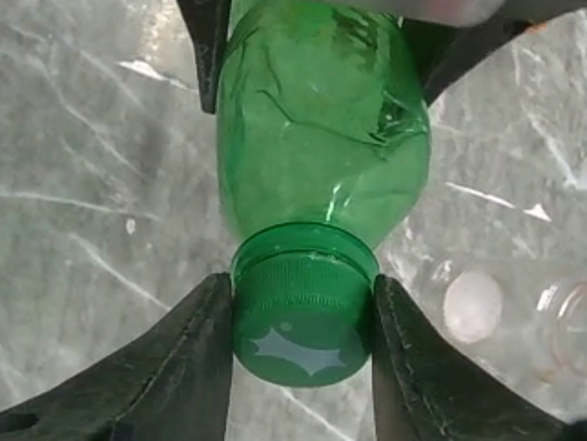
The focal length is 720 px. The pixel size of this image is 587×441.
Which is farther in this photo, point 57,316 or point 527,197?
point 527,197

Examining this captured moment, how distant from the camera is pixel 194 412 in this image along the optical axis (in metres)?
0.110

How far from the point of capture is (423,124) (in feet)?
0.592

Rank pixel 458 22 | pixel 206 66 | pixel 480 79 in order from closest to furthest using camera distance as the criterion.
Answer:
1. pixel 458 22
2. pixel 206 66
3. pixel 480 79

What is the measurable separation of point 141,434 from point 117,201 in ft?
1.093

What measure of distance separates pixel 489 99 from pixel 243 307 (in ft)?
1.307

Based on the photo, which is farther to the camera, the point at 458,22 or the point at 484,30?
the point at 484,30

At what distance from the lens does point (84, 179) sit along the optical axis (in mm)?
395

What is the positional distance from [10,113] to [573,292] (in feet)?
1.028

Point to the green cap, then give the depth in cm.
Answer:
(301, 336), 14.3 cm

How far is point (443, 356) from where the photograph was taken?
0.325 feet

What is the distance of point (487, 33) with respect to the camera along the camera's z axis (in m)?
0.183

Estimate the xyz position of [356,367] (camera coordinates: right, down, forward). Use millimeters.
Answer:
(13, 31, 150)

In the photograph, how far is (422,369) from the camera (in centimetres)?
9.5

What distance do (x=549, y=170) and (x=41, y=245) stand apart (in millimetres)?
356

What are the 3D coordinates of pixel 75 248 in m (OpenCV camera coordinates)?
(-0.118, 0.015, 0.396)

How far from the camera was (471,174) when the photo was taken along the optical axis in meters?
0.496

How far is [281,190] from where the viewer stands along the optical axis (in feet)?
0.528
